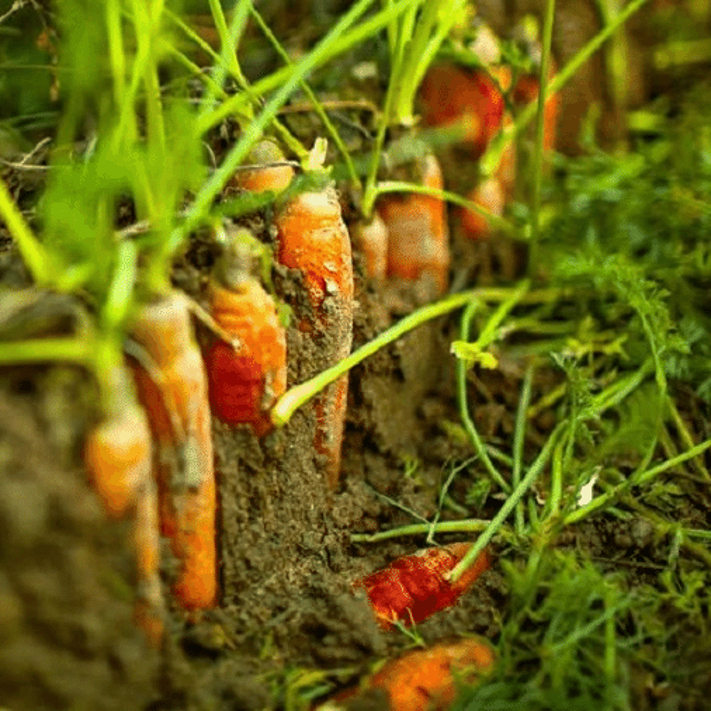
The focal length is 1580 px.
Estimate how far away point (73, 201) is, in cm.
56.4
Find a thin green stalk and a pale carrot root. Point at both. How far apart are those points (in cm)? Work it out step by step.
Thin green stalk: pixel (373, 347), depth ≈ 64.6 cm
Pale carrot root: pixel (180, 444), depth ≈ 56.5 cm
Offset across the image ≈ 8.7 cm
Depth offset = 64.6 − 56.5 = 8.1 cm
Straight-line distance = √(offset across the image² + depth offset²) = √(8.7² + 8.1²) = 11.9 cm
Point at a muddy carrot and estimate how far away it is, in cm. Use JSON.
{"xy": [326, 301], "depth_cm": 63.8}
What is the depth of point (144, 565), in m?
0.550
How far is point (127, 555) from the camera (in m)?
0.539
